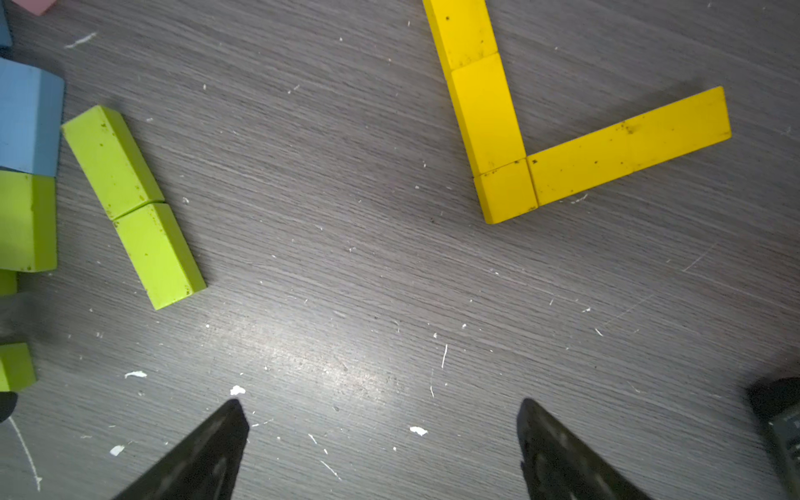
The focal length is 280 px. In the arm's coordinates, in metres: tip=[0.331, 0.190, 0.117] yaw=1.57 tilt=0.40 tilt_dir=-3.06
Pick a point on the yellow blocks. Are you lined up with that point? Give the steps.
Yellow blocks: at (487, 113)
Going straight down, the gripper lands at: (394, 318)
Error right in the picture ≈ 0.055 m
Error up in the picture ≈ 0.124 m
Picture right, in the arm's axes = (cos(yaw), sin(yaw)) = (cos(1.57), sin(1.57)) = (0.001, 1.000)
Picture up, in the arm's axes = (-sin(yaw), cos(yaw)) = (-1.000, 0.001)
Move = error right * picture right + error up * picture up = 0.055 * (0.001, 1.000) + 0.124 * (-1.000, 0.001) = (-0.124, 0.055) m
Target = tip + move = (0.331, 0.190) + (-0.124, 0.055) = (0.207, 0.245) m
Distance to move = sqrt((-0.124)^2 + 0.055^2) = 0.136 m
Lined up (within 0.02 m)? 0.136 >= 0.02, so no
